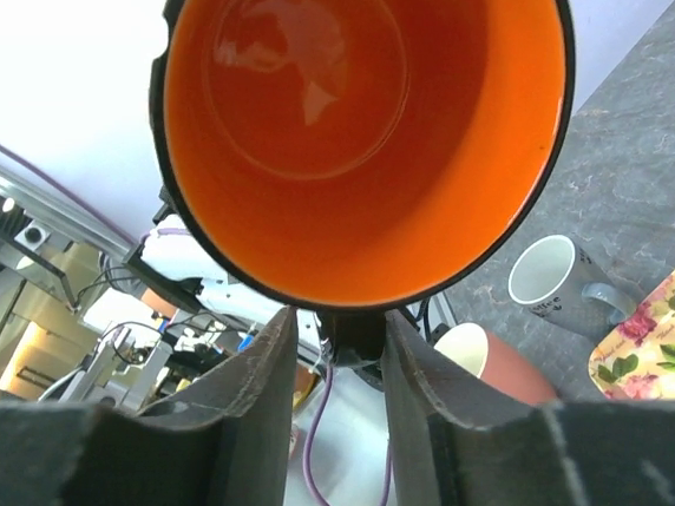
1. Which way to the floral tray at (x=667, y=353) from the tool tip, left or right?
Right, as far as I can tell.
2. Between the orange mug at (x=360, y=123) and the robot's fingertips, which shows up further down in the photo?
In the photo, the robot's fingertips appear further down.
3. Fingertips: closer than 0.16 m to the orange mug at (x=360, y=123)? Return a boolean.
true
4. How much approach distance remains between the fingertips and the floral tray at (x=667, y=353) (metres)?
0.084 m from the fingertips.
